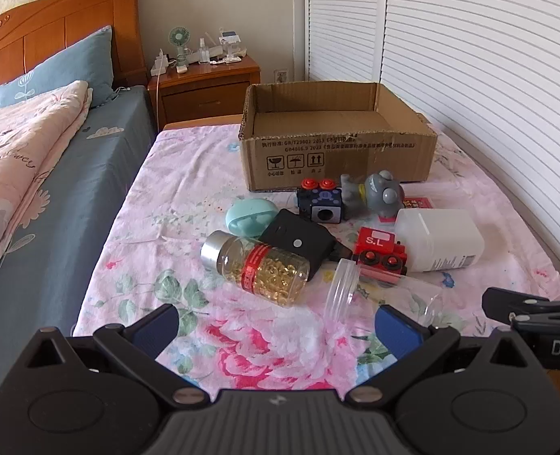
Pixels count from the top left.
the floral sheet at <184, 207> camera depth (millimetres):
362
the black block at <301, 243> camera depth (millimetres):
288
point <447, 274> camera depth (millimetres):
275
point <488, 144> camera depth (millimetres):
506
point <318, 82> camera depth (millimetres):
509
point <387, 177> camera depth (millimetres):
314
